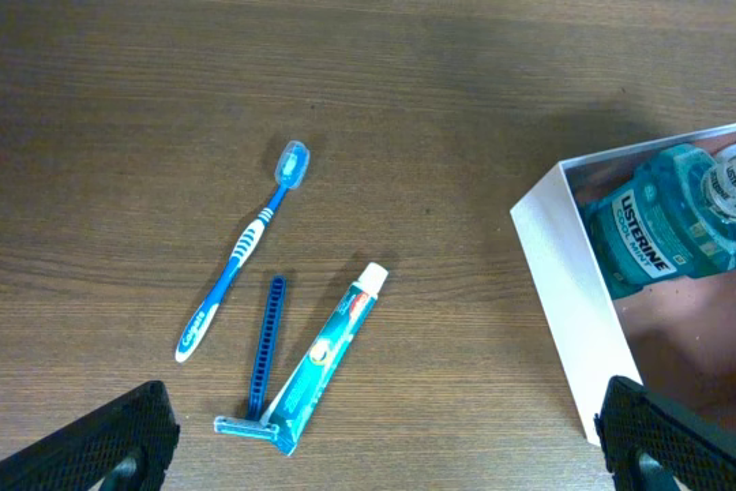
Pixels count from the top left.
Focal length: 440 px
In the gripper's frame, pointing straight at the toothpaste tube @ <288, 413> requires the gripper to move down.
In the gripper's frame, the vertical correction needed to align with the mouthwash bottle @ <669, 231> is 0.03m down.
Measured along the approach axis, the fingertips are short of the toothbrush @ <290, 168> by 0.27m.
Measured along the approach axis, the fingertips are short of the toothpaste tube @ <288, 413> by 0.15m.
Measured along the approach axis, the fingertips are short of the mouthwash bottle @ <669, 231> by 0.15m.
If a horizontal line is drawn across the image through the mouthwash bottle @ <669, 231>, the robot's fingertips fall below it.
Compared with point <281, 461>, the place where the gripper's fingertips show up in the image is higher.
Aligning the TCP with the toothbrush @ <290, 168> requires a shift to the left.
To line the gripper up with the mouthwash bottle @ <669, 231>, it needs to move 0.16m right.
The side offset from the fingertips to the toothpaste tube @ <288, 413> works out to 0.07m left.
